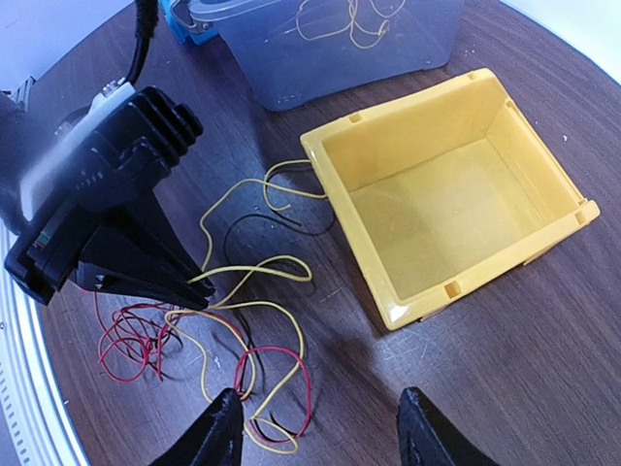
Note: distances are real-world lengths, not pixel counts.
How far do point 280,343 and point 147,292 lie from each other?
3.93 inches

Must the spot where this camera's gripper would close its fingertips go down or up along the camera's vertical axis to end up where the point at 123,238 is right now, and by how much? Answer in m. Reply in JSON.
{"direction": "up", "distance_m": 0.051}

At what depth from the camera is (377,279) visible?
0.149 meters

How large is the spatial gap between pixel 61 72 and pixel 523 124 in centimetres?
75.1

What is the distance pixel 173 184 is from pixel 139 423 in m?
0.217

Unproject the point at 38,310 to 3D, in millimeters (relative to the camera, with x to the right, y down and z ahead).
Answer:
(-309, 89, 269)

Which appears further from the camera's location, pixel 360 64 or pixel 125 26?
pixel 125 26

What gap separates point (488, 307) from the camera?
205mm

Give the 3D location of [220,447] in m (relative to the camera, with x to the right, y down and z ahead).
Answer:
(-0.025, 0.057, 0.072)

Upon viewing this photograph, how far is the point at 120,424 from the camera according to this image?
0.698ft

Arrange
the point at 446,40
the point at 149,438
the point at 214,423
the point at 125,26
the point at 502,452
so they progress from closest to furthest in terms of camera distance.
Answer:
the point at 214,423 → the point at 502,452 → the point at 149,438 → the point at 446,40 → the point at 125,26

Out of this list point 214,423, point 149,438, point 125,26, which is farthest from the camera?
point 125,26

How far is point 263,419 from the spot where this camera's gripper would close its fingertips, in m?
0.140

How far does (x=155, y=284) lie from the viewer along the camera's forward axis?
15.1 centimetres

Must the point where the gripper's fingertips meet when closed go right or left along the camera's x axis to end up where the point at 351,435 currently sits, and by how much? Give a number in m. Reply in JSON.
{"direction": "right", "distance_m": 0.023}

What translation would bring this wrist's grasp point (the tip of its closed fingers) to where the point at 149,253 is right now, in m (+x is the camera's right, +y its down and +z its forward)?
(-0.087, -0.043, 0.063)

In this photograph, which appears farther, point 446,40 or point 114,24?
point 114,24

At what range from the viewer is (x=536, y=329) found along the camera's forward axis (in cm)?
19.2

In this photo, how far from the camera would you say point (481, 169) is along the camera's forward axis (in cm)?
24.1

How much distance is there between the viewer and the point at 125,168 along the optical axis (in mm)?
82

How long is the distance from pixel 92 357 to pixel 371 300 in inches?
9.97

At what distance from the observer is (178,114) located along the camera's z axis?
9.1 cm

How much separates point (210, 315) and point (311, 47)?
22.2 cm

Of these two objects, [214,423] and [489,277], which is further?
[489,277]

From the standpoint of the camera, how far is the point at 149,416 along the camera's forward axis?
0.213 meters

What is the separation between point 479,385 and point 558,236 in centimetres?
11.4

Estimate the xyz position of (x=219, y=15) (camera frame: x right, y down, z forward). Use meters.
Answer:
(-0.062, -0.140, 0.176)
